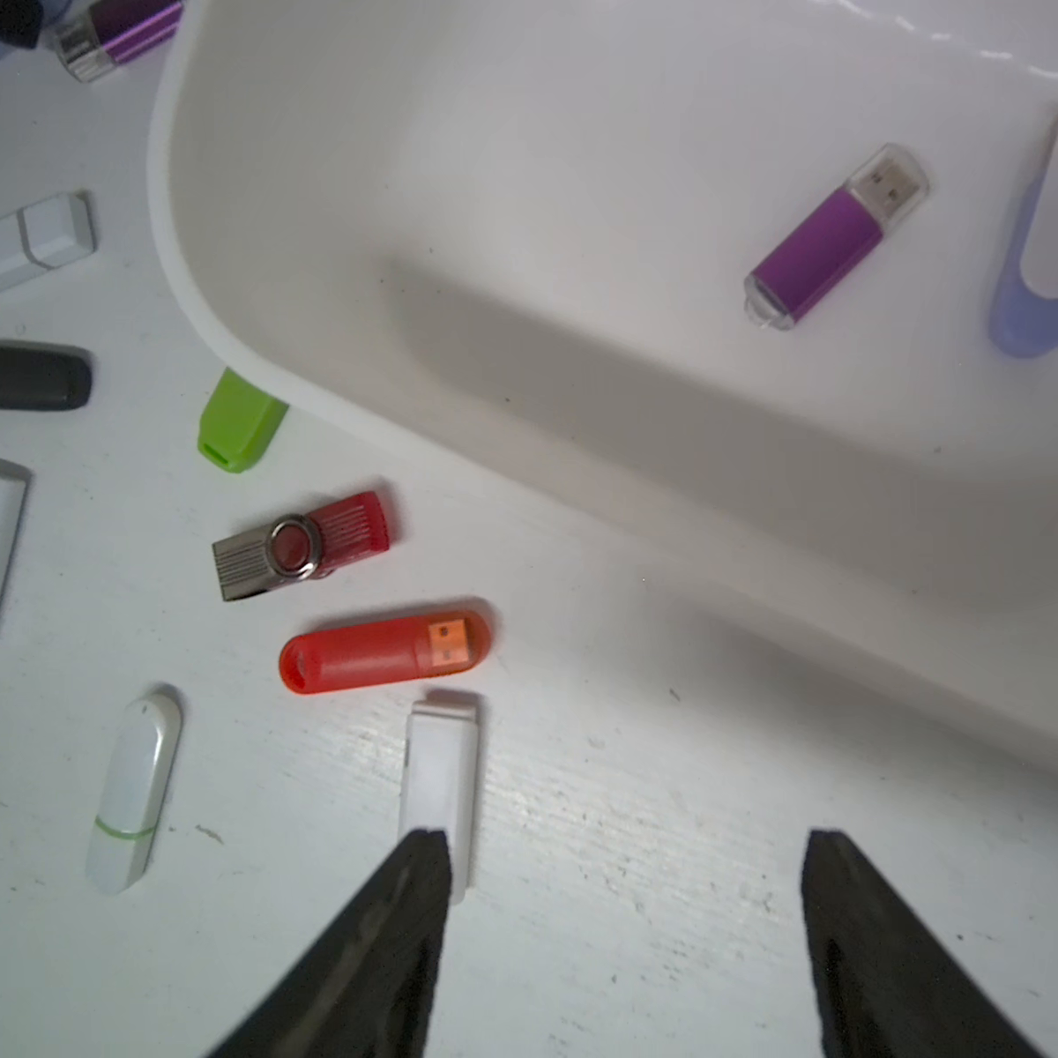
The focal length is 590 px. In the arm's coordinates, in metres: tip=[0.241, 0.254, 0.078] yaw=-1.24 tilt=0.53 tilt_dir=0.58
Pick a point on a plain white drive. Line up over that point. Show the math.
Plain white drive: pixel (439, 779)
Where the gripper would land: (648, 733)
Gap right in the picture ≈ -0.058 m
Gap up in the picture ≈ -0.013 m
Picture right, in the arm's axes = (cos(yaw), sin(yaw)) = (cos(-1.24), sin(-1.24)) = (0.325, -0.946)
Picture up, in the arm's axes = (-sin(yaw), cos(yaw)) = (0.946, 0.325)
Move = gap right × picture right + gap up × picture up = -0.058 × (0.325, -0.946) + (-0.013) × (0.946, 0.325) = (-0.031, 0.051) m
New position = tip + move = (0.241, 0.254) + (-0.031, 0.051) = (0.210, 0.305) m
Distance to move = √((-0.031)² + 0.051²) = 0.060 m
Lined up before the move (within 0.02 m)? 0.060 ≥ 0.02, so no
